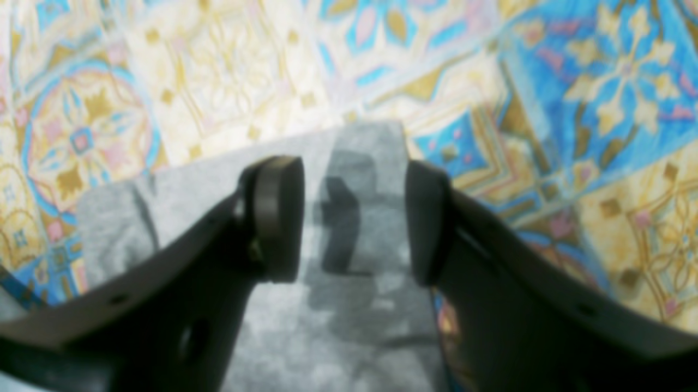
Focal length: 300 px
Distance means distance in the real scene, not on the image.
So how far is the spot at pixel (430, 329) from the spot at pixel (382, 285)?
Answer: Best guess: 32 millimetres.
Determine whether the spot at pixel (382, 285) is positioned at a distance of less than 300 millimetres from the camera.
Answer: Yes.
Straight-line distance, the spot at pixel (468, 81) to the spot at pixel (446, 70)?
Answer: 12 millimetres
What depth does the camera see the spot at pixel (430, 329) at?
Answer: It's 147 millimetres away.
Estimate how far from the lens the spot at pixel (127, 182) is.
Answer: It's about 161 millimetres away.
